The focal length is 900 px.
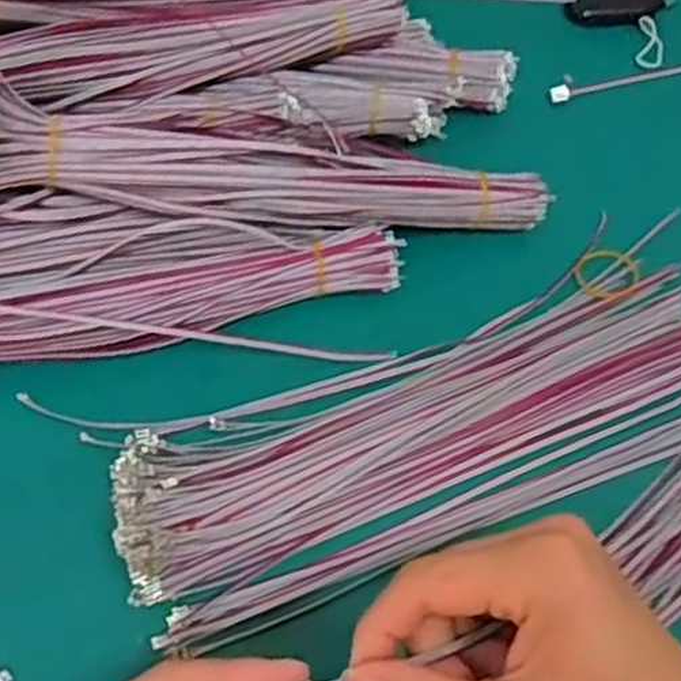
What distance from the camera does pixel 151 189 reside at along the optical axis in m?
0.418

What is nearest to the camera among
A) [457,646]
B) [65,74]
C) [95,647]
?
[457,646]

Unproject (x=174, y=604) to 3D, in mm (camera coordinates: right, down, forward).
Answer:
(-70, 111, 384)

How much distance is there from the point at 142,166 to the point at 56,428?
5.08 inches

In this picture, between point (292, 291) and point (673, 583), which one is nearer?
point (673, 583)

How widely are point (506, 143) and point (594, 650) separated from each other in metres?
0.335

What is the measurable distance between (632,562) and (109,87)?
32.8cm

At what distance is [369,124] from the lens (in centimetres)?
47.4

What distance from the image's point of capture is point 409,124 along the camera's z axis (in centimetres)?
47.8

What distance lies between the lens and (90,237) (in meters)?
0.429

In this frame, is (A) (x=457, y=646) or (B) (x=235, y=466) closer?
(A) (x=457, y=646)

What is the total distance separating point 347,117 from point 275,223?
7.6 cm

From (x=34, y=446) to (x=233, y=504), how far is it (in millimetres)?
100

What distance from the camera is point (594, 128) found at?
0.560 m

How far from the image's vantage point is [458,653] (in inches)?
12.22

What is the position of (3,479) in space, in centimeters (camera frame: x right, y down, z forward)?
(-15.3, 6.3, 41.0)

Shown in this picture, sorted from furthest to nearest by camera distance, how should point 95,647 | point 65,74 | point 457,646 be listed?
point 65,74 → point 95,647 → point 457,646

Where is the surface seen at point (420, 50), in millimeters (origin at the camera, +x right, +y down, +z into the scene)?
(46, -165, 509)

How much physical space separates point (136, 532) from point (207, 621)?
4.8cm

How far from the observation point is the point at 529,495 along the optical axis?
1.369ft

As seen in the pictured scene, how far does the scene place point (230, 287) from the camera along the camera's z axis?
433mm

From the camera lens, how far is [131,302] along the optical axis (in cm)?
41.5

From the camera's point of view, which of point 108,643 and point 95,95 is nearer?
point 108,643
